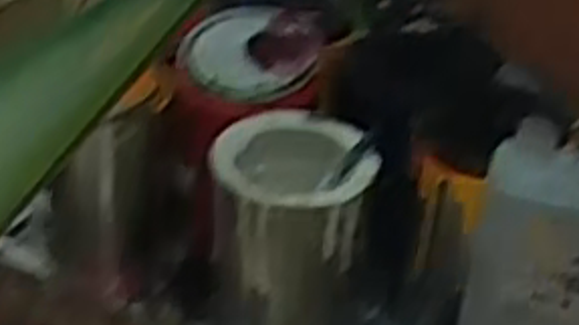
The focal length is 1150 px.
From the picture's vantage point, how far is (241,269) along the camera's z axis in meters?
0.774

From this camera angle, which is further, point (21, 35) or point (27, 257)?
point (27, 257)

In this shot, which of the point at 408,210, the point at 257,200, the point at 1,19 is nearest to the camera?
the point at 1,19

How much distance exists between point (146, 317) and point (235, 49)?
0.215 m

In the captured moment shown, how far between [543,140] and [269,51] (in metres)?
0.253

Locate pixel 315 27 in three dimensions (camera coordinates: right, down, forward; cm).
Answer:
(1.9, -10.2, 87.4)

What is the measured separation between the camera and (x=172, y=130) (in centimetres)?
82.5

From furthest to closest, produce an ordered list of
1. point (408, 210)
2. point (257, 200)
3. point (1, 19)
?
point (408, 210), point (257, 200), point (1, 19)

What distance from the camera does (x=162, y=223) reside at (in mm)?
888

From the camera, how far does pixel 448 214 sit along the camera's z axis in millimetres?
771

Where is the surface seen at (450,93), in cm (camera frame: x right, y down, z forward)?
(11.7, -5.0, 85.3)

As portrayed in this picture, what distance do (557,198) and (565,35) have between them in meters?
0.184

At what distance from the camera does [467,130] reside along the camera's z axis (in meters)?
0.809

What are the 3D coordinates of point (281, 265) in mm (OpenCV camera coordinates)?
(-6, 67, 755)

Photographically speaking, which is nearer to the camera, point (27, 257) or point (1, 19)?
point (1, 19)

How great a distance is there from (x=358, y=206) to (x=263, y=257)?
0.070m

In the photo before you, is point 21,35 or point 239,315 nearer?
point 21,35

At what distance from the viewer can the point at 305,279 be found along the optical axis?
2.521 feet

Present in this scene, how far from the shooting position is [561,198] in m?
0.659

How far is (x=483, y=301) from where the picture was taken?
2.319 ft

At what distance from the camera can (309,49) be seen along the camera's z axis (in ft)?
2.873

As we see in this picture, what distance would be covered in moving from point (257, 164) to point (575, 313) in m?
0.241

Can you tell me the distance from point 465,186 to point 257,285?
151mm
